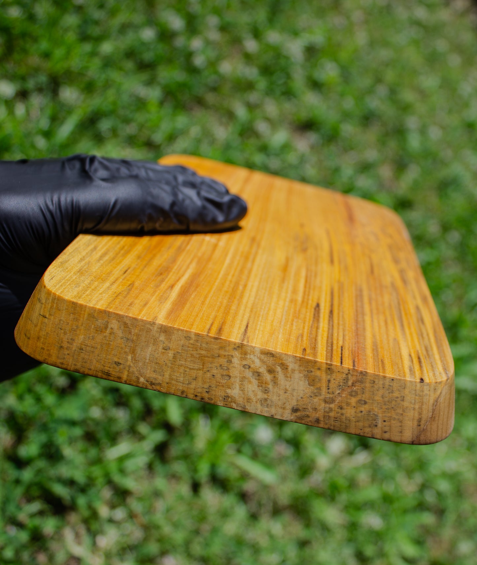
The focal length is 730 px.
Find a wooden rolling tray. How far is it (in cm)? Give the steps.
Location: (259, 311)
Edge pixels: (39, 284), (442, 335)
Size in pixels = √((442 − 39)² + (335 − 284)²) = 406 px
True size ≈ 18.0 cm
Depth = focal length × true size ÷ size in pixels = 730 × 18.0 ÷ 406 = 32.4 cm
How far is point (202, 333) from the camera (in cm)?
30.6
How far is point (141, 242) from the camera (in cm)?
35.8
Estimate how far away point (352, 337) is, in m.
0.329
